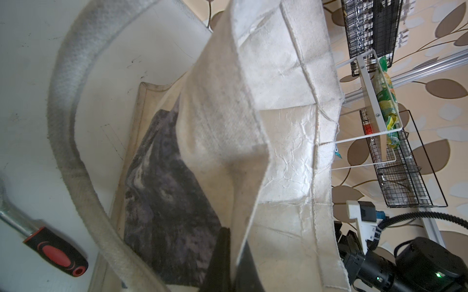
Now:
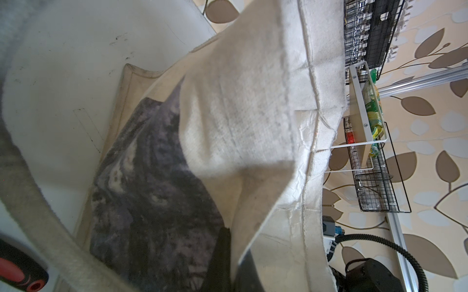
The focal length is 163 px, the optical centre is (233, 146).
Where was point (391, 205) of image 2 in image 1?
[423, 199]
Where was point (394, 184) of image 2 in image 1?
[424, 176]
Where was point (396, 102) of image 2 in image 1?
[420, 87]
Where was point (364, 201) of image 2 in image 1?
[389, 196]
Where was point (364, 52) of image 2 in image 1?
[371, 41]
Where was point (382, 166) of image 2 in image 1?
[408, 157]
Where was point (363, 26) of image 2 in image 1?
[366, 15]
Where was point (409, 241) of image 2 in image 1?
[448, 238]
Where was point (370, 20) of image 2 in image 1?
[372, 8]
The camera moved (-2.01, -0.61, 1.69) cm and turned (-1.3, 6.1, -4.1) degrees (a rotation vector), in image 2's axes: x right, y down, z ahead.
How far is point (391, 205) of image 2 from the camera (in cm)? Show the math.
In image 1: (423, 199)
Lens distortion: small
Without the rotation = (423, 199) rotated by (1.3, -6.1, 4.1) degrees = (382, 201)
Shift in x = 382 - 391 = -9 px, too small to triangulate
Depth by eye ≈ 62.7 cm
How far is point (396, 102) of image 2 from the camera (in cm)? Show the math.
In image 1: (420, 87)
Lens distortion: small
Without the rotation = (420, 87) rotated by (1.3, -6.1, 4.1) degrees = (388, 101)
Shift in x = 388 - 396 = -8 px, too small to triangulate
Depth by eye ≈ 73.9 cm
